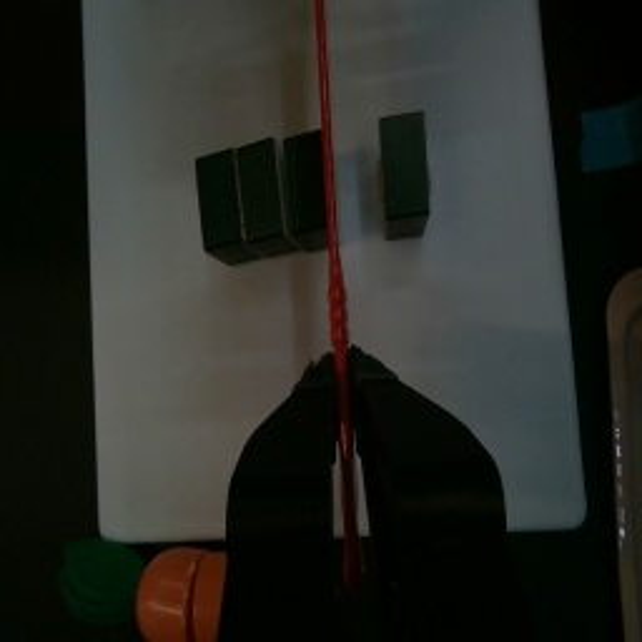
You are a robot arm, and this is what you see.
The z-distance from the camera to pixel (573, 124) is 0.208m.
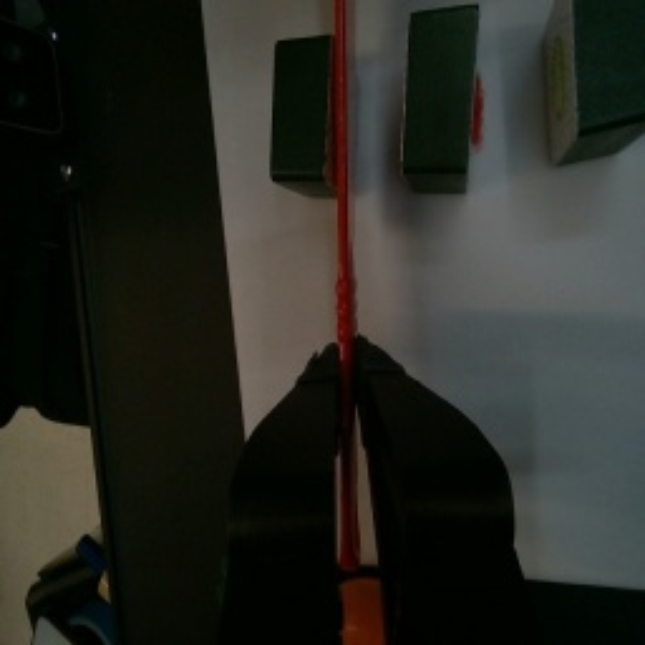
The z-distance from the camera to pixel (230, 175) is 0.186m.
